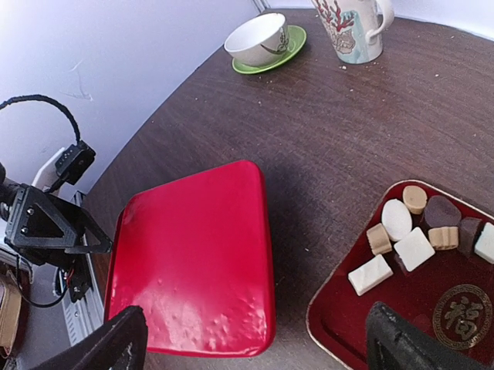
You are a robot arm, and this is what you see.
Relative to the red tray seen at 336,311, is the camera's pointing error a rightward one? No
Suppose someone nudged the red lid closer to the gripper. In the camera's view, would it shift left or right? Right
